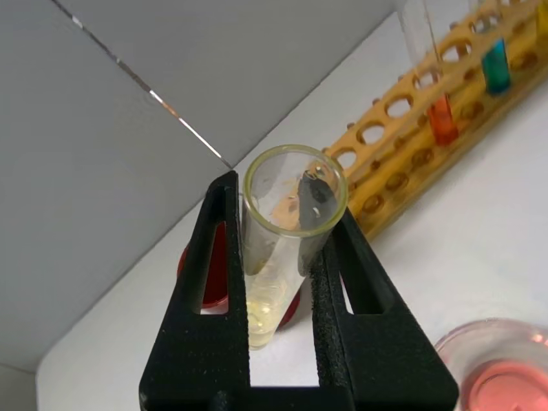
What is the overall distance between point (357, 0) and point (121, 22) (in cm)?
27.5

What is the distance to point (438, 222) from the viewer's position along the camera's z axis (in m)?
0.364

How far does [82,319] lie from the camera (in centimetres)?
56.0

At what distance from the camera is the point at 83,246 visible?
502mm

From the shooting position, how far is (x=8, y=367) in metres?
0.550

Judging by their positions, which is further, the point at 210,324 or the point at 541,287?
the point at 541,287

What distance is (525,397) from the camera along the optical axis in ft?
0.906

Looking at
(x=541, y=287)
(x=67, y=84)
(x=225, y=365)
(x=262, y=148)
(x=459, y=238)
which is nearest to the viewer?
(x=225, y=365)

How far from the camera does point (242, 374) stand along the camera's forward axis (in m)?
0.071

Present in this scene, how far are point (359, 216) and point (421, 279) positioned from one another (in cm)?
7.6

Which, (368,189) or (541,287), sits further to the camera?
(368,189)

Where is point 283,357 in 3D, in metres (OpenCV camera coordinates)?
(0.007, 0.134, 0.372)

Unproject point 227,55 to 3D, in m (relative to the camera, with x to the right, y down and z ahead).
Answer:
(-0.052, -0.166, 0.456)

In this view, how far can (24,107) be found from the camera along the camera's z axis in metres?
0.383

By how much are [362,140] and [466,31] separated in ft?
0.370

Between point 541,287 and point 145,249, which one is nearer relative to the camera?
point 541,287

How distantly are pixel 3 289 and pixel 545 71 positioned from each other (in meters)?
0.613

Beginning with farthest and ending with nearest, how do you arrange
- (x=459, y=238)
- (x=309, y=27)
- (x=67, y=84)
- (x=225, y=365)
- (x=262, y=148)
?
(x=262, y=148)
(x=309, y=27)
(x=67, y=84)
(x=459, y=238)
(x=225, y=365)

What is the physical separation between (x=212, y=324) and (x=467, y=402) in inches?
10.69

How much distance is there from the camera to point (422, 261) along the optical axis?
0.354 metres

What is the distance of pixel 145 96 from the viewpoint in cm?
43.6

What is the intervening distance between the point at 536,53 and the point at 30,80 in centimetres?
46.1

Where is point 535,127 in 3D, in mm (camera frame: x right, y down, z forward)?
(216, -65, 366)
